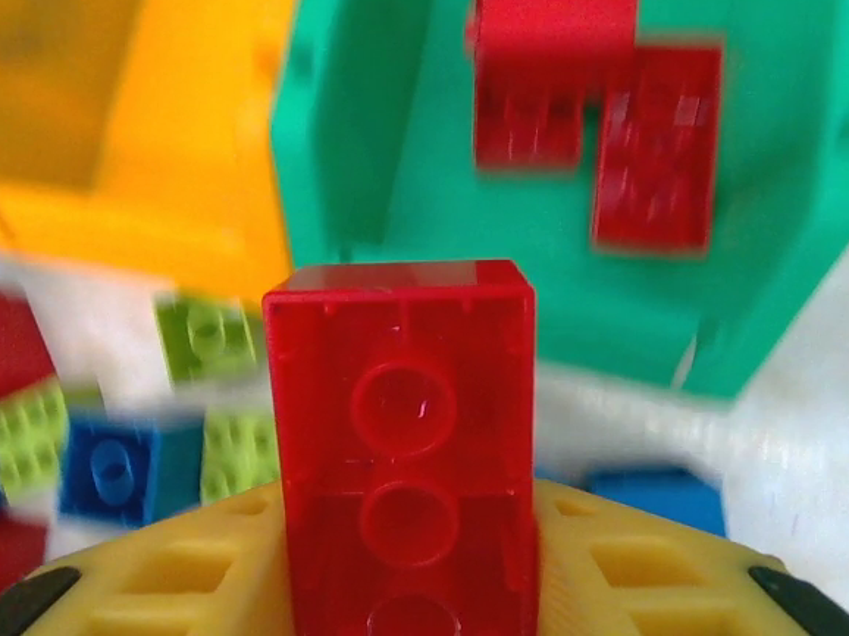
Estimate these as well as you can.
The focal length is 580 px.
The gripper's remaining advance to be level with the green bin @ [367, 152] is 98 mm.
Lining the jaws up with the green bin @ [367, 152] requires a translation of 12 mm left and 36 mm up.
